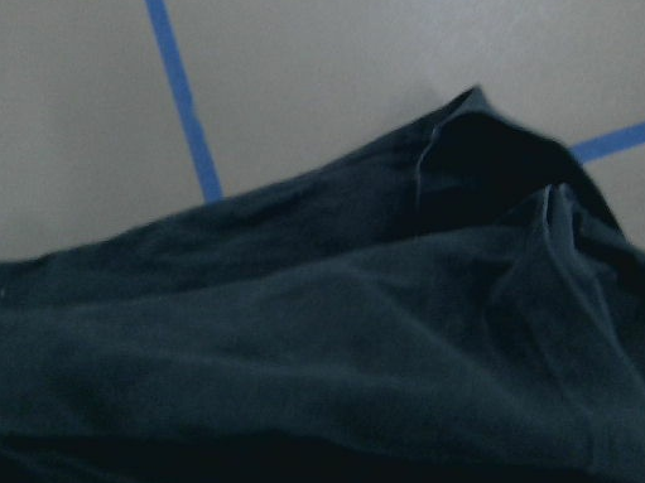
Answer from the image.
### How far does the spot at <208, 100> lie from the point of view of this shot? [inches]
About 11.6 inches

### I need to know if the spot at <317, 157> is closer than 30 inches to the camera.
Yes

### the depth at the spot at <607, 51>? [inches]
About 10.5 inches

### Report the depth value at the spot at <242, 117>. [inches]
About 11.5 inches

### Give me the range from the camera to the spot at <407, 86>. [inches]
About 11.0 inches

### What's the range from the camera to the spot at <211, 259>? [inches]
About 11.2 inches

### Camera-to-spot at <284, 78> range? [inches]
About 11.4 inches

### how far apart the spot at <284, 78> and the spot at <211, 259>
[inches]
About 3.8 inches

